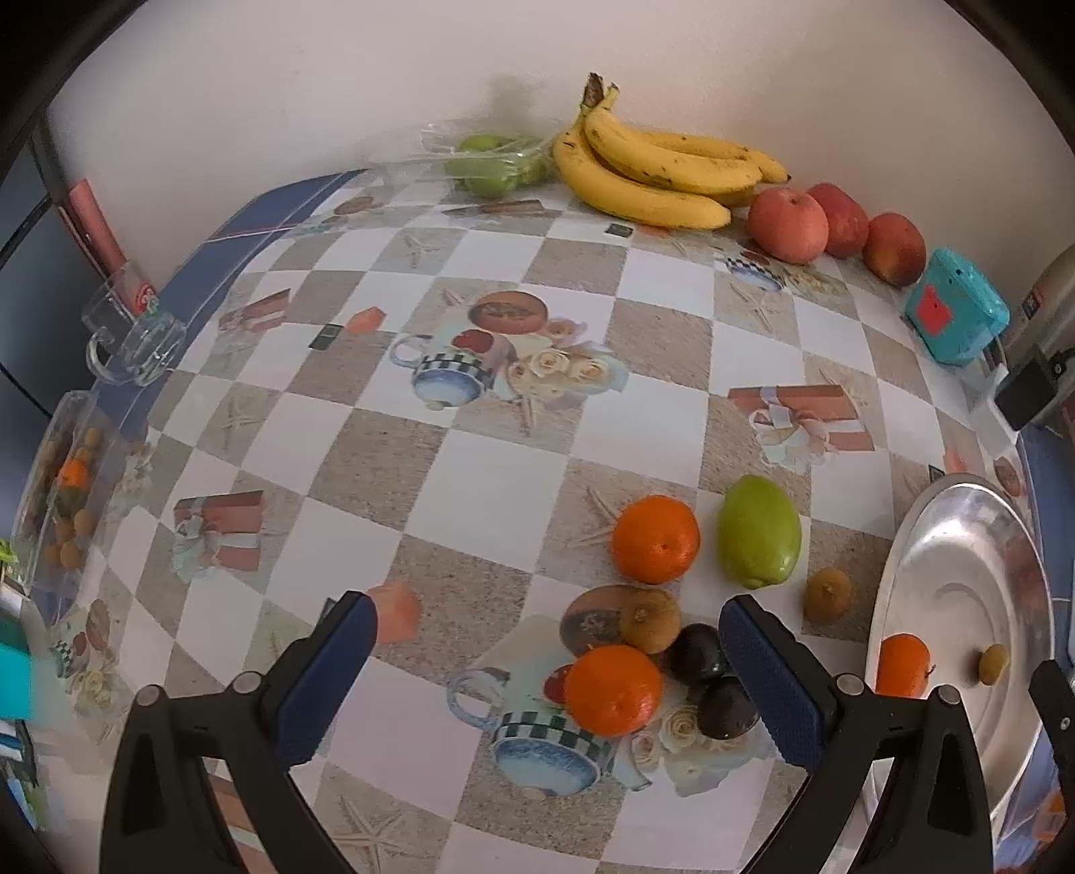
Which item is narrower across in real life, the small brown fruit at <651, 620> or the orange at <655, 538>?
small brown fruit
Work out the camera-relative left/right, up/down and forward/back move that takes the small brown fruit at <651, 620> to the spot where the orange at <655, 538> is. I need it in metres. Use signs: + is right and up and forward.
[0.002, 0.031, 0.008]
